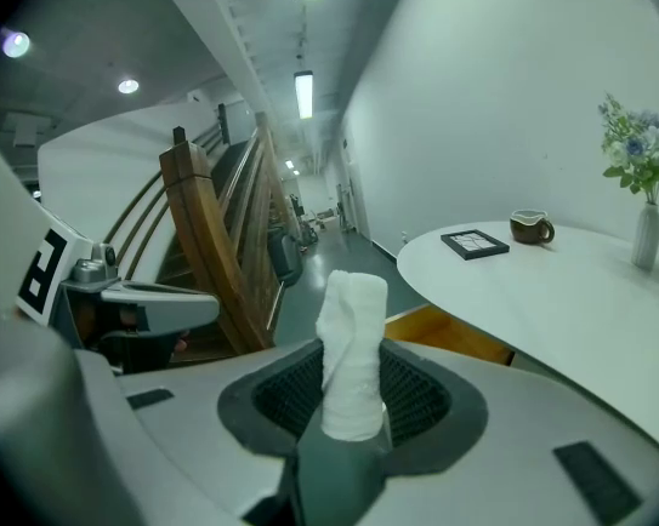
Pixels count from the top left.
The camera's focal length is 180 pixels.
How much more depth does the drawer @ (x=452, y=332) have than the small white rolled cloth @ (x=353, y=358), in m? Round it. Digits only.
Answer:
0.32
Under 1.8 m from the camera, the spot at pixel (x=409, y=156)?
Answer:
Yes.
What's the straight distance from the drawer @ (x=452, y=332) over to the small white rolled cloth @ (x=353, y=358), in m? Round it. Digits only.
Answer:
0.47
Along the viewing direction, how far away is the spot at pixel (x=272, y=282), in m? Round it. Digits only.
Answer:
1.79
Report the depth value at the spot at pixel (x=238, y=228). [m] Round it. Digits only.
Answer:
1.08
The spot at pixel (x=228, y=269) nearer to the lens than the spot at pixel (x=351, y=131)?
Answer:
Yes.
